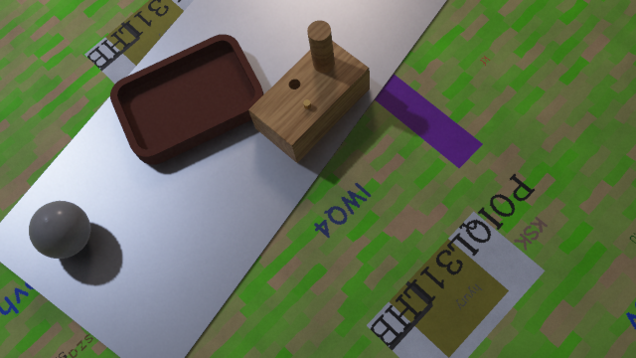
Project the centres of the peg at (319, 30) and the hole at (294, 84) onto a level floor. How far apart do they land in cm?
3

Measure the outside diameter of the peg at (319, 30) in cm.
2

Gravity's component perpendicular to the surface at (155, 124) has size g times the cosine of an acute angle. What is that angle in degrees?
0

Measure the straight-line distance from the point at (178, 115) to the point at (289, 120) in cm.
12

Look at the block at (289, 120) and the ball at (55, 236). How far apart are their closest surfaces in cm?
17

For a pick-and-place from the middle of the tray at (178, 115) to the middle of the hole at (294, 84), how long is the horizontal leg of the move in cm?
10

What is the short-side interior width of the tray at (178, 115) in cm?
7

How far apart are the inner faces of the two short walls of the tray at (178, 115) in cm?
12

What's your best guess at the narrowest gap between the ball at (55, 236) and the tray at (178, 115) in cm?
7

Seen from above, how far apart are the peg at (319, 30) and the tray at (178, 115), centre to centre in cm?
13

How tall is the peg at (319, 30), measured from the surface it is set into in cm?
5

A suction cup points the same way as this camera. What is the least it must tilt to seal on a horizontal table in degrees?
22

